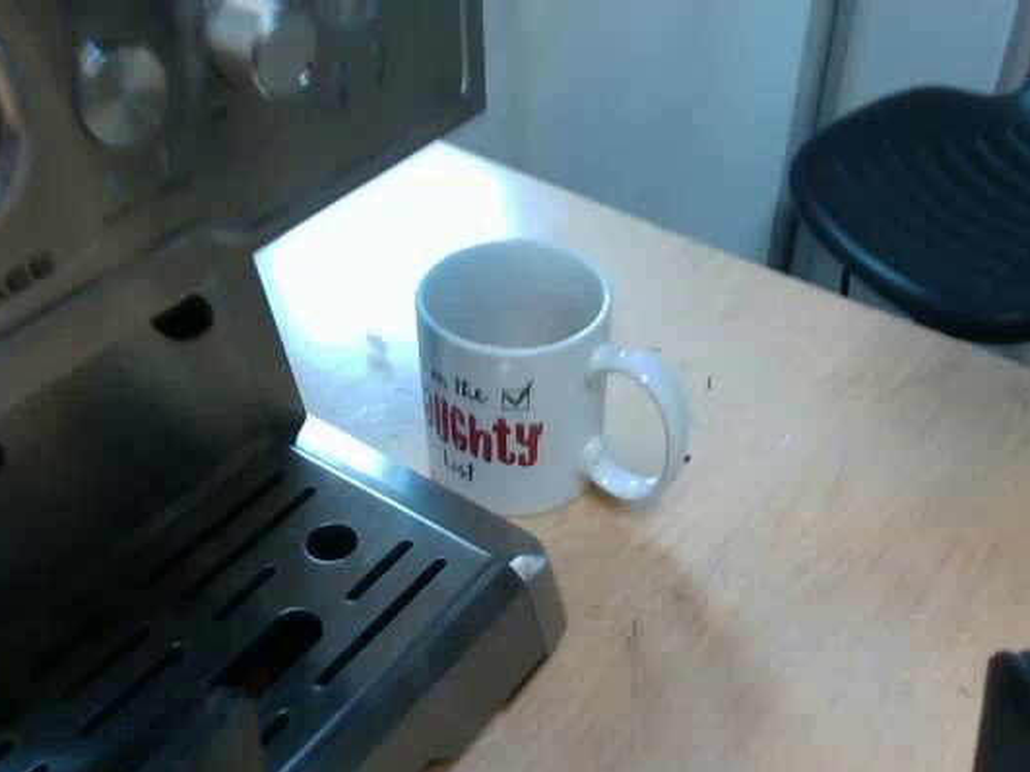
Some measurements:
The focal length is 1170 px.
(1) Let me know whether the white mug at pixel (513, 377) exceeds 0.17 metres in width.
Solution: No
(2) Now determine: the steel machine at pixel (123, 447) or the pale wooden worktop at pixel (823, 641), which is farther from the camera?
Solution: pale wooden worktop
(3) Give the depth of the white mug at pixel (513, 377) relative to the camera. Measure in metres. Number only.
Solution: 0.459
